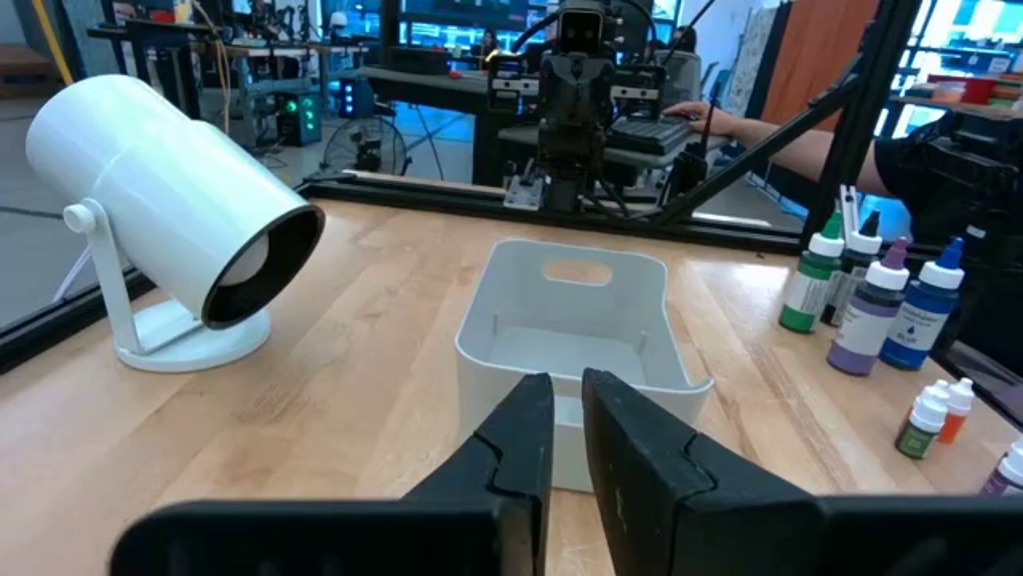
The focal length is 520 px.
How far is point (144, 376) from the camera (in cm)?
35.7
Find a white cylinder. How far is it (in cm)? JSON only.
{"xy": [194, 200], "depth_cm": 31.5}
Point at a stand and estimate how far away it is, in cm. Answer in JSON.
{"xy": [165, 343], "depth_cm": 37.2}
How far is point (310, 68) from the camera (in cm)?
405.3
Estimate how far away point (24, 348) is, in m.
0.36
